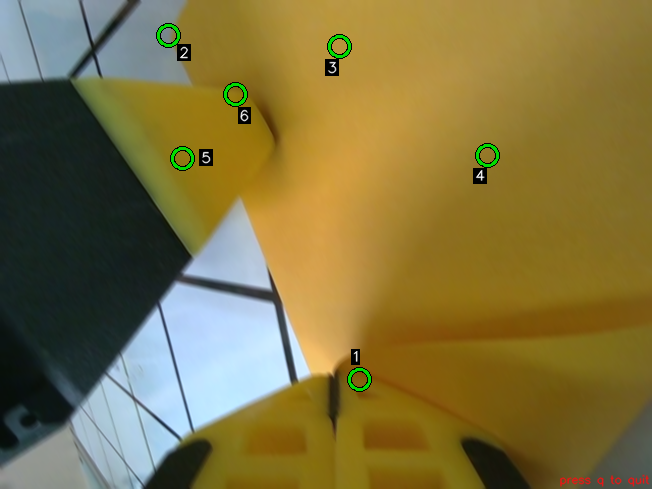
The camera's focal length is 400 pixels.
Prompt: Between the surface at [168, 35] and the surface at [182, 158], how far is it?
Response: 7.3cm

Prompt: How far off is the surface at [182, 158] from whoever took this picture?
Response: 7.6cm

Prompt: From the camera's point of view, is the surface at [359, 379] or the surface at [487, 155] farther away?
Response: The surface at [359, 379]

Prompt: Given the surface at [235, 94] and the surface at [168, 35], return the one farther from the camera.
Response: The surface at [168, 35]

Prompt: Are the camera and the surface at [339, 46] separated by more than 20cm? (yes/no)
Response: No

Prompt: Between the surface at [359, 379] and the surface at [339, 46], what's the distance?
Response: 6.8cm

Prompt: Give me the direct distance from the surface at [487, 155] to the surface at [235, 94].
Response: 5.8cm

